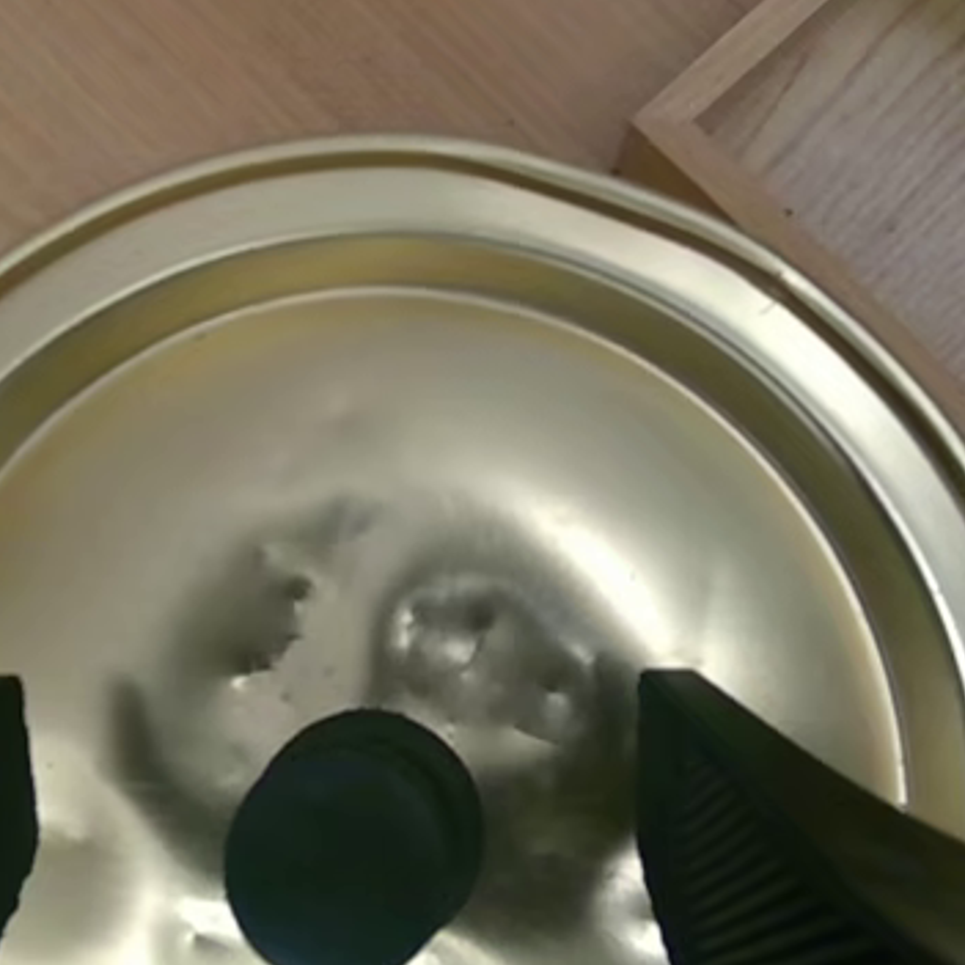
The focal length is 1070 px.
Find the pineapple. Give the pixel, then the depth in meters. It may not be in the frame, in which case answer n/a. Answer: n/a
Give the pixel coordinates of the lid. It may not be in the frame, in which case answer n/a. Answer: (455,485)
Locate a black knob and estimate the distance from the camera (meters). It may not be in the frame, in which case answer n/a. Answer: (350,845), 0.106 metres
